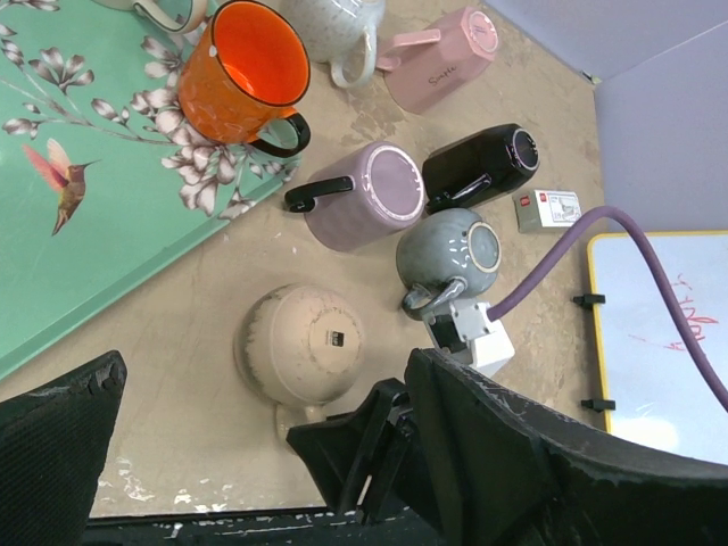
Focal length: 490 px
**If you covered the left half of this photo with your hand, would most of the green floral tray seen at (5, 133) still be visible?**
No.

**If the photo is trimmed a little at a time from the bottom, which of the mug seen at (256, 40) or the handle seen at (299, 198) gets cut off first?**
The handle.

